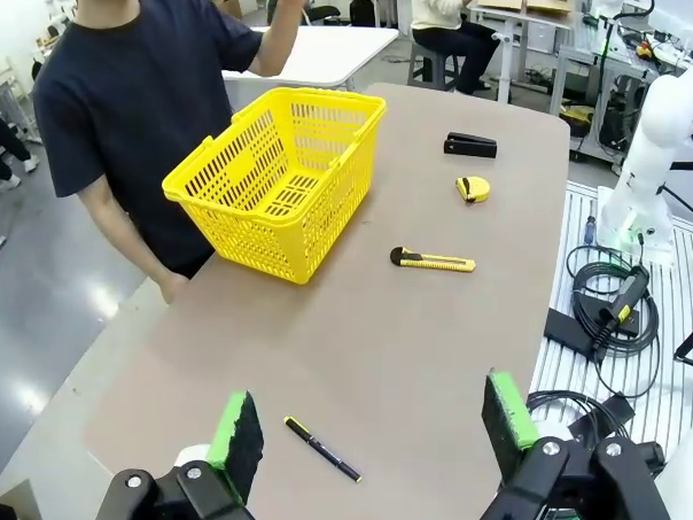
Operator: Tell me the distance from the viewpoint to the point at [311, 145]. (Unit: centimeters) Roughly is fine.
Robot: 84 cm
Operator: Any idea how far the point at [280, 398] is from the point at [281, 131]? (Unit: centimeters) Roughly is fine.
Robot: 53 cm
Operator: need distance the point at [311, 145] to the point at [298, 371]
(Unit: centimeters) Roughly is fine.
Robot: 47 cm
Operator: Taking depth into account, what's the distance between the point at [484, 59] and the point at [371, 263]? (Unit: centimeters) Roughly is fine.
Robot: 241 cm
